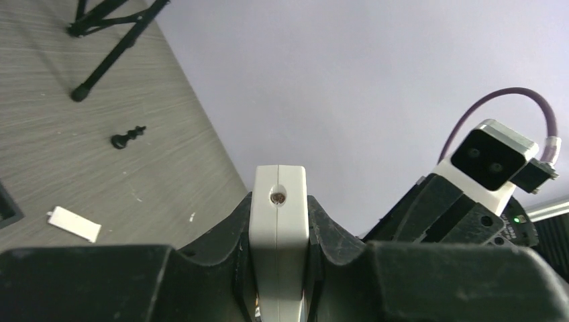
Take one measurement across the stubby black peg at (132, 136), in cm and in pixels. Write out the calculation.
True size ~ 5.6 cm
Edges: (112, 144), (143, 132)
Apparent size = sqrt((143 - 112)**2 + (144 - 132)**2) = 33 px
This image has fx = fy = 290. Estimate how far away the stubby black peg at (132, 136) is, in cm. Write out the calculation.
Distance from the camera = focal length * true size / apparent size = 290 * 5.6 / 33 = 49.2 cm
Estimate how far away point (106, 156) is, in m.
0.455
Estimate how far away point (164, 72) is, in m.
0.707
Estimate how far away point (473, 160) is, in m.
0.229
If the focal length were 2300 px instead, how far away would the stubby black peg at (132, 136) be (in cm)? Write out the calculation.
Distance from the camera = focal length * true size / apparent size = 2300 * 5.6 / 33 = 390.3 cm
